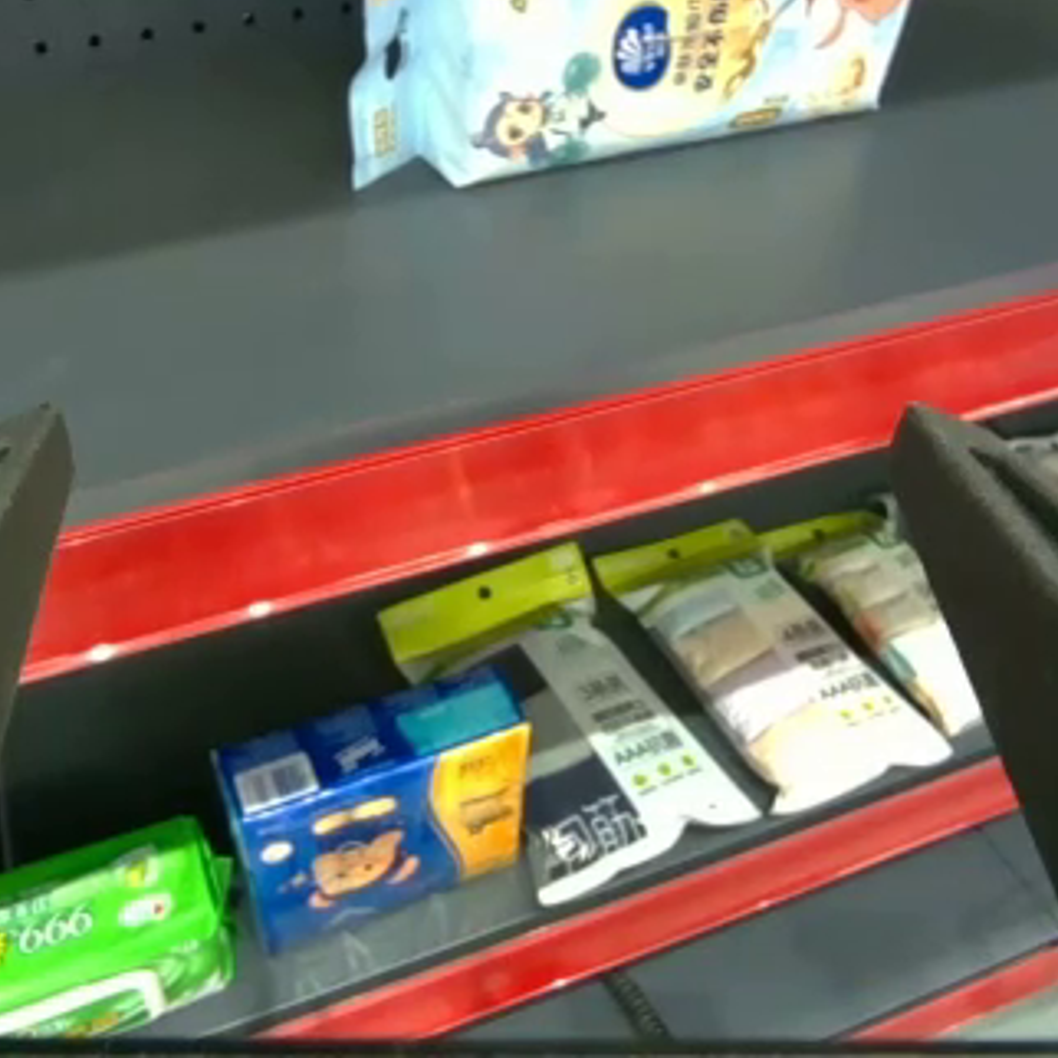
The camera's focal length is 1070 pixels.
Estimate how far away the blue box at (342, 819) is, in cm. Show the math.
True size ~ 15.7 cm
Edge pixels: (242, 851), (524, 762)
Size in pixels = sqrt((524 - 242)**2 + (851 - 762)**2) = 296 px
Depth = focal length * true size / size in pixels = 1070 * 15.7 / 296 = 56.8 cm
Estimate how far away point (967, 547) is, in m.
0.116
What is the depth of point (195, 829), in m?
0.571
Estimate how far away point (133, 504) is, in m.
0.298
